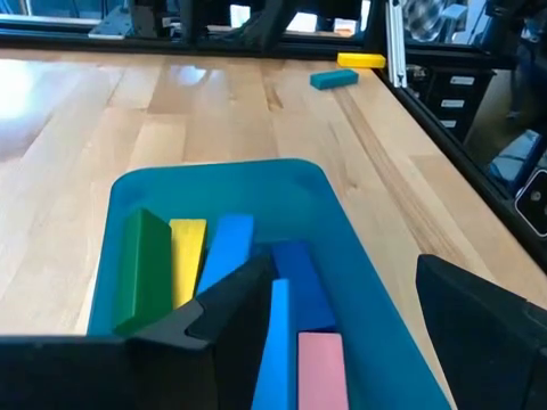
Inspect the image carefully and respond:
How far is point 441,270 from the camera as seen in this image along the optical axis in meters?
0.088

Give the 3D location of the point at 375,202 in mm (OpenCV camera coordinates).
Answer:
(93, -3, 328)

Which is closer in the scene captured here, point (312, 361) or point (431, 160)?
point (312, 361)

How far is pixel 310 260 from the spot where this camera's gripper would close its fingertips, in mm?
140

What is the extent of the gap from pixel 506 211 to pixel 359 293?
0.202m

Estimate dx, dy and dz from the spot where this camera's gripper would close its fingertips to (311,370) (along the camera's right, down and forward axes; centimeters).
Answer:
(0.0, 6.1, 7.0)

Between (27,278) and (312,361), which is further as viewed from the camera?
(27,278)

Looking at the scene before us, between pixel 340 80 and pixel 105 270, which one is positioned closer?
pixel 105 270

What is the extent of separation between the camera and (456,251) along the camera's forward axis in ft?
0.930

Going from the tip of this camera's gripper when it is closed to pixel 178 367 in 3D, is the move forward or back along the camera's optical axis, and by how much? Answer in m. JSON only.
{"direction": "back", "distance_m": 0.062}

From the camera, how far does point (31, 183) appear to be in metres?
0.323

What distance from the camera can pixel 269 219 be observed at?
263mm

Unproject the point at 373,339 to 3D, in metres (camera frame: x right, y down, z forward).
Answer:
(0.051, 0.069, 0.184)

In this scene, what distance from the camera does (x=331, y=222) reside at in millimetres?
238

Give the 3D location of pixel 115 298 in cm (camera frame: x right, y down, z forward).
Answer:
(-7.1, 4.3, 17.2)

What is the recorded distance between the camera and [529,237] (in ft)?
0.945

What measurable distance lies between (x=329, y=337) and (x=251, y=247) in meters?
0.067

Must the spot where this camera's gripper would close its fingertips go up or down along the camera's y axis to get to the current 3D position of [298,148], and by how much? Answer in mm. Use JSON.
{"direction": "up", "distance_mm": 80}

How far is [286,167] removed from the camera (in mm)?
251

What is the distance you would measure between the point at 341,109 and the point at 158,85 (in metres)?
0.239

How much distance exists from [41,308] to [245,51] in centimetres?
48.6

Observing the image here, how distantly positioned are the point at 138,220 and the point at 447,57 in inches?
24.26

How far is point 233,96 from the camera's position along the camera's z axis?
483 mm

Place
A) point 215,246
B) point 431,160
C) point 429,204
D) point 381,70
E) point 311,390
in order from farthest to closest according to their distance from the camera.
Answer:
point 381,70, point 431,160, point 429,204, point 215,246, point 311,390

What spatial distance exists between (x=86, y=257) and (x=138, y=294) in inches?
4.50

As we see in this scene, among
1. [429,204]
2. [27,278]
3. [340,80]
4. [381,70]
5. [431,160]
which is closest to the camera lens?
[27,278]

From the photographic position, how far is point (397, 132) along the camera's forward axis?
0.432m
